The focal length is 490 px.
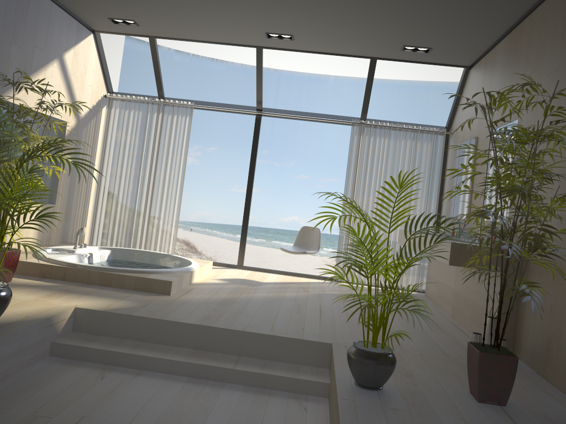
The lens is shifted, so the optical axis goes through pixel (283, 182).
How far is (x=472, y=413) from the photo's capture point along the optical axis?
239 cm

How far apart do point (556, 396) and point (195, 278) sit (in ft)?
11.1

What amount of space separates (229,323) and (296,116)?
3402 millimetres

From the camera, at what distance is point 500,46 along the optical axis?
4718 mm

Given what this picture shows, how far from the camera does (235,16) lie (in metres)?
5.01

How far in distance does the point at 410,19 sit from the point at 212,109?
2.89 meters

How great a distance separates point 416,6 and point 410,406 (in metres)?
3.27

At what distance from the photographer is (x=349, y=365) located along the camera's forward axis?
8.44 ft

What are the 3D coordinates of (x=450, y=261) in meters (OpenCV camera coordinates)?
(1.27, 0.59, 3.69)

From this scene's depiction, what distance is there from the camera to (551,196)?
331 centimetres

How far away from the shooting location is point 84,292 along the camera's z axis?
3.98m

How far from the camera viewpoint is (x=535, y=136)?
2489 millimetres

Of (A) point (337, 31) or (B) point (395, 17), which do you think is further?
(A) point (337, 31)

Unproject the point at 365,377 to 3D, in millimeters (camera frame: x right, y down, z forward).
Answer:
(419, 999, 2500)

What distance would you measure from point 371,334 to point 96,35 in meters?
4.83

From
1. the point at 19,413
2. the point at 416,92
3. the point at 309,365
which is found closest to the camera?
the point at 19,413

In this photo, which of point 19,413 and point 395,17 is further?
point 395,17

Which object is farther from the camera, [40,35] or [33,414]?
[40,35]

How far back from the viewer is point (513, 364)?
2.52 meters

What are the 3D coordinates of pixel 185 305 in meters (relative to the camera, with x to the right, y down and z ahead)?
(-0.79, 0.99, 3.95)

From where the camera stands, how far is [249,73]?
55.1ft

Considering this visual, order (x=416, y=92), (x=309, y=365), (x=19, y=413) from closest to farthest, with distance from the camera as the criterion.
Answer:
(x=19, y=413)
(x=309, y=365)
(x=416, y=92)

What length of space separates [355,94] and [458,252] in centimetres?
1351
